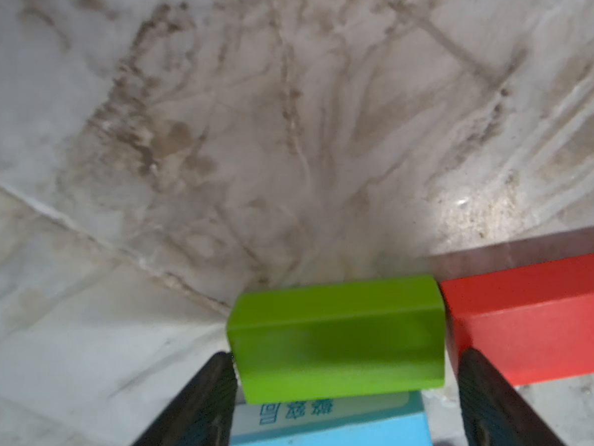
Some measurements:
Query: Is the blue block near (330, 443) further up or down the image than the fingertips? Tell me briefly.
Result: The blue block near (330, 443) is further down in the image.
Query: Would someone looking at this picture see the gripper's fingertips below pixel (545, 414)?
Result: No.
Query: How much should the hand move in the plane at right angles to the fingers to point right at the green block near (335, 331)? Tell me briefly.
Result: Shift 0.3 cm to the left and 1.1 cm up.
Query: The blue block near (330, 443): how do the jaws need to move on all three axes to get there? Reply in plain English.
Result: 0.5 cm to the left, 3.2 cm down and 0.2 cm back, relative to the hand.
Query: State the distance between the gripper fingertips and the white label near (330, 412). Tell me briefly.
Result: Approximately 2.6 cm.
